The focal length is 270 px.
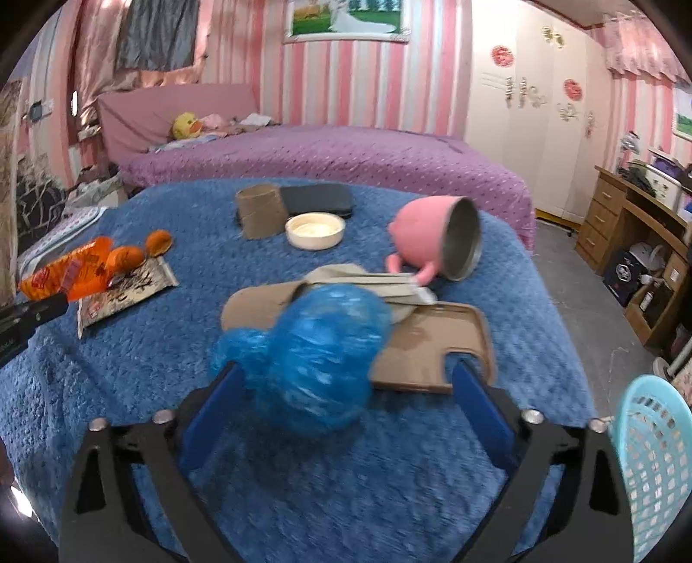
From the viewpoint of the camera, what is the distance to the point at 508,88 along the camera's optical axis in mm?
1440

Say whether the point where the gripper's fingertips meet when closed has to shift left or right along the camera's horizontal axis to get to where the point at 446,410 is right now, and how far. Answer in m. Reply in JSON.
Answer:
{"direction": "right", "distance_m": 0.057}

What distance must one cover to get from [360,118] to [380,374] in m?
2.887

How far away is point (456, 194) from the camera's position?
84.7 centimetres

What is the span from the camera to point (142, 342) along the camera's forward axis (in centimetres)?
15.9

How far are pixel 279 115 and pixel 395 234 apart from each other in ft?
9.958

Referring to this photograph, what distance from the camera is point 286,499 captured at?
94mm

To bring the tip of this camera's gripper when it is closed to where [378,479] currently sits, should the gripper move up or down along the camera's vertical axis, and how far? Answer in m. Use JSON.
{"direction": "down", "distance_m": 0.059}

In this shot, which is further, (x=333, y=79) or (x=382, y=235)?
(x=333, y=79)

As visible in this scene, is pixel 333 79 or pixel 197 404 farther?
pixel 333 79

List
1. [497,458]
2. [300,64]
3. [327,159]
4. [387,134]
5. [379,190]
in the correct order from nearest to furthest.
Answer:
1. [497,458]
2. [379,190]
3. [327,159]
4. [387,134]
5. [300,64]

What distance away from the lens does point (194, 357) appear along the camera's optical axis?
0.156m

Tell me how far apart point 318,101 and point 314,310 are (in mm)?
3010

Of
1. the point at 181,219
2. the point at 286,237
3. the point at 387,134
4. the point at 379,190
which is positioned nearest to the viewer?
the point at 286,237

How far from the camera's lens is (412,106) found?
87.92 inches

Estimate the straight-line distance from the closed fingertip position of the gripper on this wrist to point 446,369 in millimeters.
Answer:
73

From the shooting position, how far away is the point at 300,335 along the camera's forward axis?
0.103 meters

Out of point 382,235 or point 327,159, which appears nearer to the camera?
point 382,235

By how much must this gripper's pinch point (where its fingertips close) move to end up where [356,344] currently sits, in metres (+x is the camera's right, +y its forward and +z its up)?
(0.002, -0.028, 0.013)

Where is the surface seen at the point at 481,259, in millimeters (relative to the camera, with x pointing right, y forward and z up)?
(144, 259, 27)

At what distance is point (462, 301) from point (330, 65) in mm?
2981

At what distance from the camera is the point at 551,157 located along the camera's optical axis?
166.2 centimetres

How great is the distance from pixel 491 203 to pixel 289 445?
38.16 inches

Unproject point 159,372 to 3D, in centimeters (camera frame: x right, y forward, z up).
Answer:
(-12.8, 14.2, -6.0)

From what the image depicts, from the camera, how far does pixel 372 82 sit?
2149 mm

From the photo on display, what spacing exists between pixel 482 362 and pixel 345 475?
114 mm

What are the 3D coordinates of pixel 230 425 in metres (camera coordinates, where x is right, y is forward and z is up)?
(-0.064, 0.123, -0.078)
